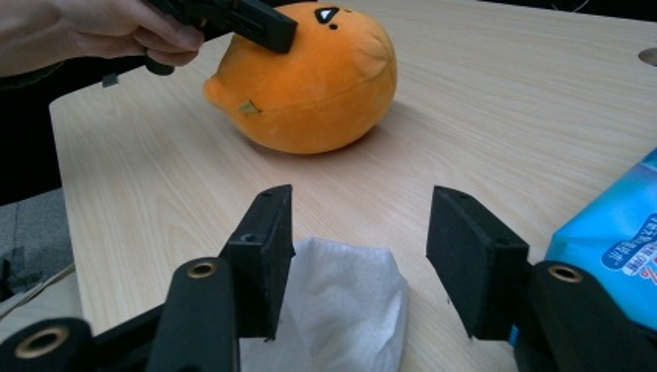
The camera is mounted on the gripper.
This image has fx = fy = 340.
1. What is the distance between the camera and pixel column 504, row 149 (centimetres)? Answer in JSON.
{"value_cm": 25.8}
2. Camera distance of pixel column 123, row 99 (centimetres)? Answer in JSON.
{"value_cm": 45.0}
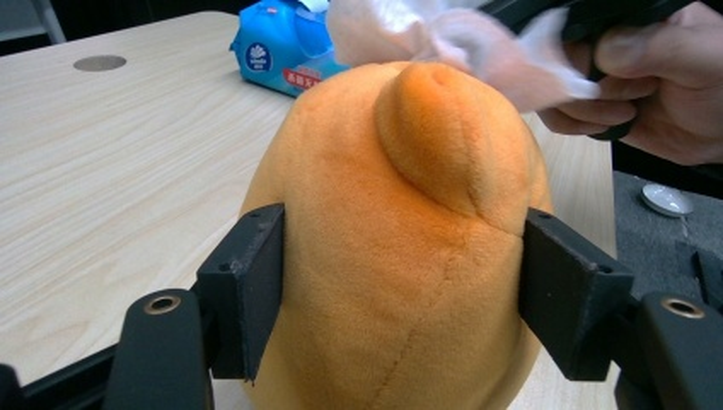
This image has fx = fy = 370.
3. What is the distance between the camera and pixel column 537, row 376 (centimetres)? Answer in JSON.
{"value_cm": 17.4}
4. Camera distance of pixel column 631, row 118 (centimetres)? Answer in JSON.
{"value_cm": 19.1}
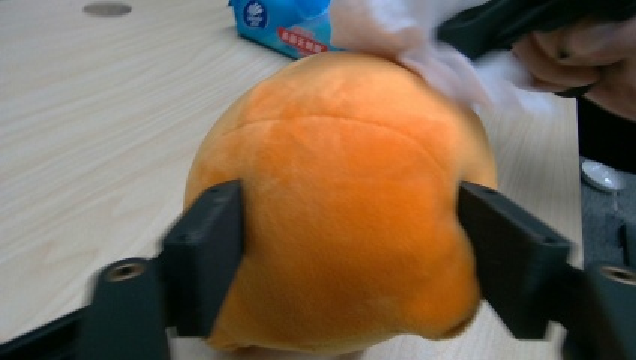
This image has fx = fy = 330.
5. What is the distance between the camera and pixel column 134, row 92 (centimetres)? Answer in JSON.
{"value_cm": 26.9}
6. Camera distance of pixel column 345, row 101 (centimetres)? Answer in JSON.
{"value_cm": 8.6}
